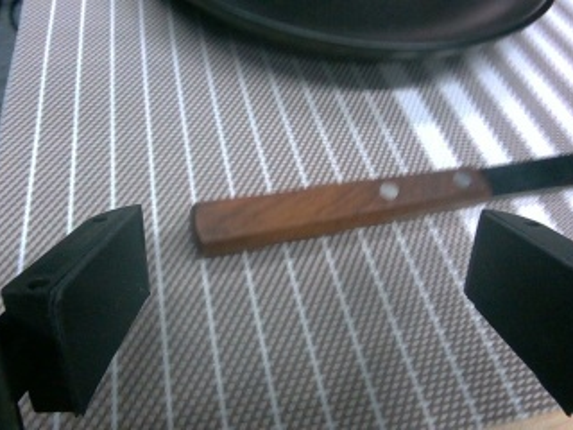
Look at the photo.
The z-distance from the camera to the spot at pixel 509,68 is 19 centimetres.
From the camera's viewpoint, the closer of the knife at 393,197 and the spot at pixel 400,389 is the spot at pixel 400,389.
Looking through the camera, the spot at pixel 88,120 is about 14 centimetres away.
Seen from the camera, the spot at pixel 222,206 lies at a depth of 12 centimetres.
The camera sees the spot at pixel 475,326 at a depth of 12 centimetres.
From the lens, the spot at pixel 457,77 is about 18 centimetres away.
